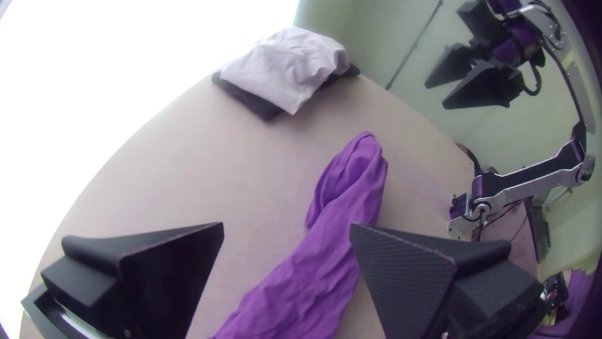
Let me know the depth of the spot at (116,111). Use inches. Roughly 15 inches from the viewpoint.
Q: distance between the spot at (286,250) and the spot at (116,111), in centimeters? Around 47 centimeters.
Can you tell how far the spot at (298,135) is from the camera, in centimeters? I'd estimate 41 centimeters.
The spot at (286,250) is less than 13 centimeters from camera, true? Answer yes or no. no
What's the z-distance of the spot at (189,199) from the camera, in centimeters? The camera is 31 centimeters from the spot at (189,199).
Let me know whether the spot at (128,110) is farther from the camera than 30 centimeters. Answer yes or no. yes
